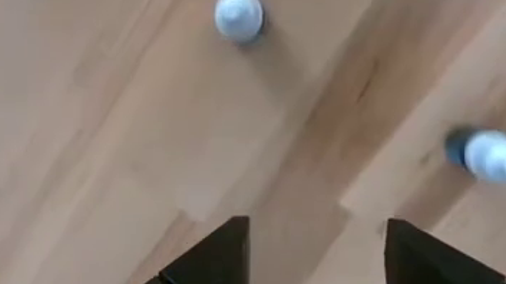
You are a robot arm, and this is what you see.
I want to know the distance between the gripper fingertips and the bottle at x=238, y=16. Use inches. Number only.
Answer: 3.6
